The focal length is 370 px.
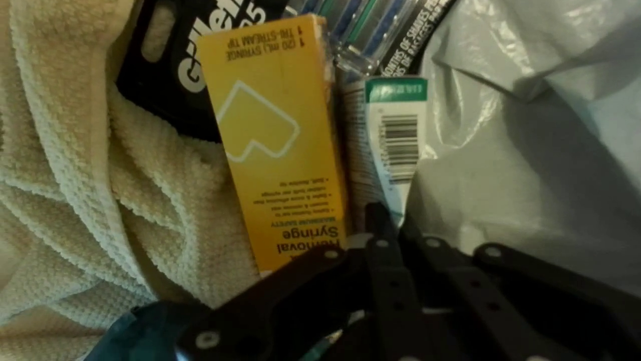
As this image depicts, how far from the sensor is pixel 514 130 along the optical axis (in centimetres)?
17.4

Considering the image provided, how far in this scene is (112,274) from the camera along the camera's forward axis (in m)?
0.196

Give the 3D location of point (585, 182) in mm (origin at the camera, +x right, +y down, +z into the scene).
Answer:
(113, 0, 158)

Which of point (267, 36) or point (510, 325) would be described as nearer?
point (510, 325)

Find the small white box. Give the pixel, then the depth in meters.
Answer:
(398, 135), 0.140 meters

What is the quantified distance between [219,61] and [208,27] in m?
0.062

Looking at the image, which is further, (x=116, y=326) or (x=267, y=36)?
(x=116, y=326)

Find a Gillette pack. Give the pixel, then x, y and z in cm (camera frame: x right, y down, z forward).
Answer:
(175, 75), at (-7.7, -5.6, 19.2)

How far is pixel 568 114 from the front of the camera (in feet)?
0.528

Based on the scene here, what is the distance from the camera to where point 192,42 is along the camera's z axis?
0.186 metres

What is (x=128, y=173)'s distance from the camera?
0.542ft

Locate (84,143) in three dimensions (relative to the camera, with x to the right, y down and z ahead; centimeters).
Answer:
(-9.8, -1.6, 15.1)

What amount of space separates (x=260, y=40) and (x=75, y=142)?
0.087 metres

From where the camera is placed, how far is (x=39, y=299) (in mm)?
210

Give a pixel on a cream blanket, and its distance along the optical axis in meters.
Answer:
[65,175], 0.156 meters

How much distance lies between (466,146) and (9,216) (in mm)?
263

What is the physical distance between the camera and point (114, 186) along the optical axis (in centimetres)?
16.2

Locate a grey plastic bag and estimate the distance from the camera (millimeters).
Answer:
(526, 175), 170 millimeters

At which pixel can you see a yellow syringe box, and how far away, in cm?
(281, 140), 14.4 cm

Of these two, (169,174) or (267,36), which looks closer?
(267,36)

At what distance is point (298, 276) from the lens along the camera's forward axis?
10.8cm

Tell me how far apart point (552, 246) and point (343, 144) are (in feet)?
0.341
